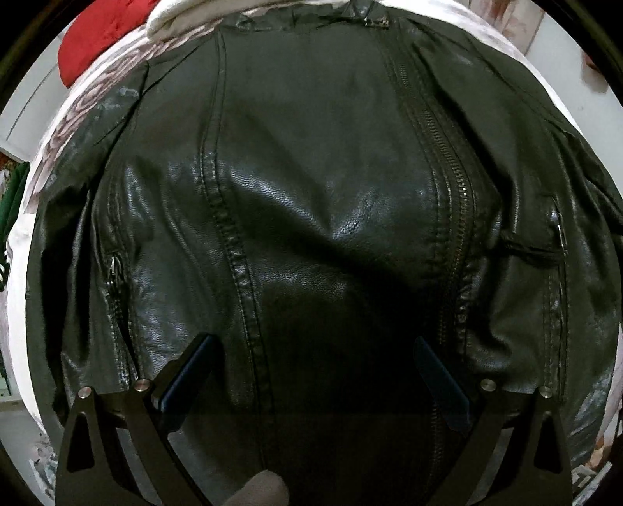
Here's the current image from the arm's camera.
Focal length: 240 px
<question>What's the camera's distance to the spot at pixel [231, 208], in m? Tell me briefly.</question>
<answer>The depth at the spot at pixel [231, 208] is 0.119 m.</answer>
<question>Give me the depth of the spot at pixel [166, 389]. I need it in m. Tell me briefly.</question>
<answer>The depth of the spot at pixel [166, 389] is 0.065 m.</answer>
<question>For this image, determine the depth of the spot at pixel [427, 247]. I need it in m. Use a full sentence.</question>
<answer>Along the camera's viewing axis, the spot at pixel [427, 247] is 0.104 m out.</answer>
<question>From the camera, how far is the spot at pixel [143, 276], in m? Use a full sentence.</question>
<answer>The distance between the lens and the spot at pixel [143, 276] is 0.122 m.</answer>
